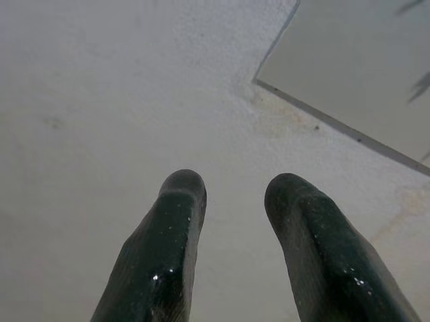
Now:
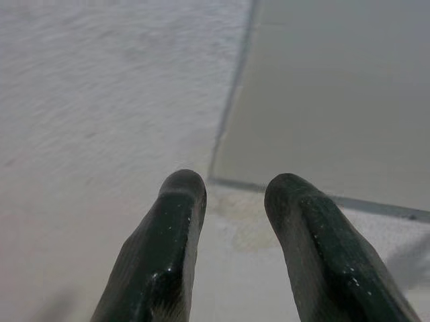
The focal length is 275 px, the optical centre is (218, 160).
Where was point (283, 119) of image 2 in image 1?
[302, 54]
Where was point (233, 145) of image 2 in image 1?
[273, 61]
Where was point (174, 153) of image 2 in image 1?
[241, 58]
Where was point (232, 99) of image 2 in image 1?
[280, 35]
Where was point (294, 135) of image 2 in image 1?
[305, 65]
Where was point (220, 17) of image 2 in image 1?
out of view
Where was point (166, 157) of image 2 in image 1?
[236, 59]
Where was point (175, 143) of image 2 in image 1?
[243, 52]
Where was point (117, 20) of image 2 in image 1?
out of view
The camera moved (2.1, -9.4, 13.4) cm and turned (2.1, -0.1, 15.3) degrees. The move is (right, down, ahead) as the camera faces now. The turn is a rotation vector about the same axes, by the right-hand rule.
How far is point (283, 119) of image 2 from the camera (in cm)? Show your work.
In image 1: (302, 54)
Lens distortion: small
With the camera's turn undone = (302, 54) rotated by (-2.1, 0.1, -15.3) degrees = (272, 47)
Disparity in y = 47 - 119 = -72 px
Pixels from centre = 47 - 160 = -113 px
Depth = (focal length × move down - pixels from centre × move ahead) / disparity = (275 × (-9.4) - (-113) × 13.4) / (-72) = (-2585 - (-1514.2)) / (-72) = -1070.8 / (-72) = 14.9 cm
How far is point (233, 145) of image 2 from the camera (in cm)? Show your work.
In image 1: (273, 61)
Lens distortion: small
With the camera's turn undone = (273, 61) rotated by (-2.1, 0.1, -15.3) degrees = (246, 61)
Disparity in y = 61 - 145 = -84 px
Pixels from centre = 61 - 160 = -99 px
Depth = (focal length × move down - pixels from centre × move ahead) / disparity = (275 × (-9.4) - (-99) × 13.4) / (-84) = (-2585 - (-1326.6)) / (-84) = -1258.4 / (-84) = 15.0 cm
